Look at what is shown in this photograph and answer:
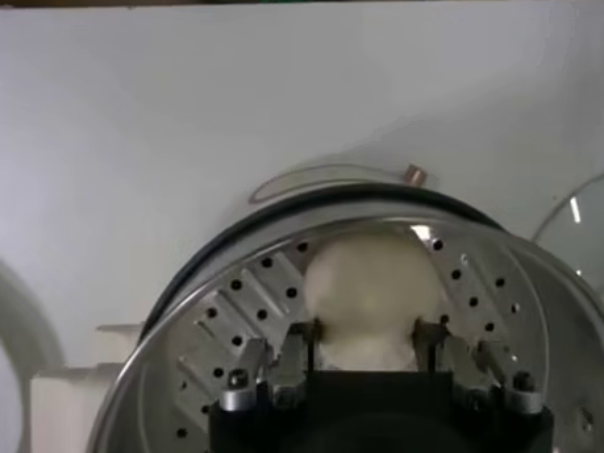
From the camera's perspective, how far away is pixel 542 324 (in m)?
0.289

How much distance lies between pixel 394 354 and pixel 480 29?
31.6 cm

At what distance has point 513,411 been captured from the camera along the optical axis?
0.463 feet

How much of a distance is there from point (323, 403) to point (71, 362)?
0.361 metres

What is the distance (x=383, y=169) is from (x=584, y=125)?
213 mm

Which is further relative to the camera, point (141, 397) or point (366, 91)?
point (366, 91)

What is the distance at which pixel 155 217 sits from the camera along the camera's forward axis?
400 millimetres

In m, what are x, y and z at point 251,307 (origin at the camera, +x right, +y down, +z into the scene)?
(-0.030, 0.049, 0.268)

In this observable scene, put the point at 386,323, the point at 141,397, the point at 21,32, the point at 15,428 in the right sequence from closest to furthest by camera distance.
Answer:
the point at 386,323
the point at 141,397
the point at 21,32
the point at 15,428

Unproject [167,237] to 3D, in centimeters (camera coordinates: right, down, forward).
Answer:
(-11.9, 1.0, 40.4)

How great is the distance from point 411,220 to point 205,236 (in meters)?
0.239

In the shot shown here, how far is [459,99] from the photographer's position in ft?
1.304

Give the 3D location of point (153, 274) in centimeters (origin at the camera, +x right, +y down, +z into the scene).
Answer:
(-13.4, 4.4, 41.2)

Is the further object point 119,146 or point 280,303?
point 119,146

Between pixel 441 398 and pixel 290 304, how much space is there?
0.434ft

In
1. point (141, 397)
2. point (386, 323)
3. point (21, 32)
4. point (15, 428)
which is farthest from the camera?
point (15, 428)

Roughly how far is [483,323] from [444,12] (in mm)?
274

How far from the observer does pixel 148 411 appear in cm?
26.3

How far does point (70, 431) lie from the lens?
0.729 feet

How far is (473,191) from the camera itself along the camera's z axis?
41.8 cm

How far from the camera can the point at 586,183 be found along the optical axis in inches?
16.81

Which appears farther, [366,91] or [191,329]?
[366,91]

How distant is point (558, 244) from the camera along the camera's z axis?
0.439 m
